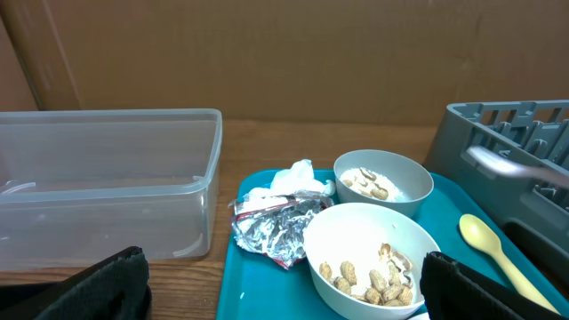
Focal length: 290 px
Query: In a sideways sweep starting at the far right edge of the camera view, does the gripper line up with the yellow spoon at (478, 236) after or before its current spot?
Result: Before
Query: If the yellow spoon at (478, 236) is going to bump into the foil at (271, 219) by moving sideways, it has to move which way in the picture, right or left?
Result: Left
